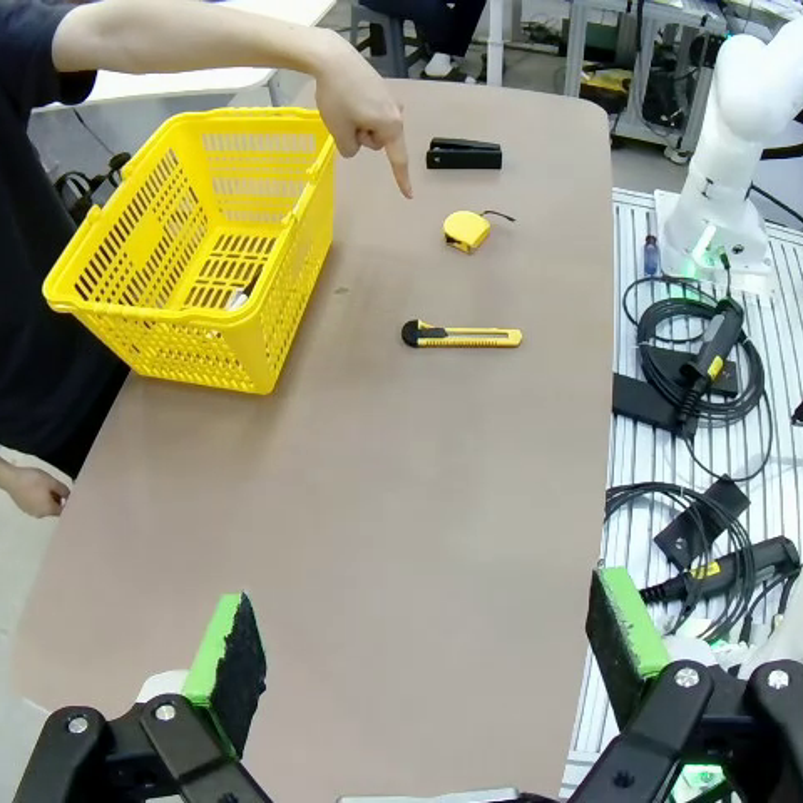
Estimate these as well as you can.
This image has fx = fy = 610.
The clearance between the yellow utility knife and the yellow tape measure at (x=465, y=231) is 0.134 metres.
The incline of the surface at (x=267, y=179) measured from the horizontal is 89°.
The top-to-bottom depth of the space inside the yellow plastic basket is 0.186 metres.
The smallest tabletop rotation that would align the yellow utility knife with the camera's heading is 79°.
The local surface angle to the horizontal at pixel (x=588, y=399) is 0°.
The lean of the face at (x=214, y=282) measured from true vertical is 89°.
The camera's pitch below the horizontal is 58°.
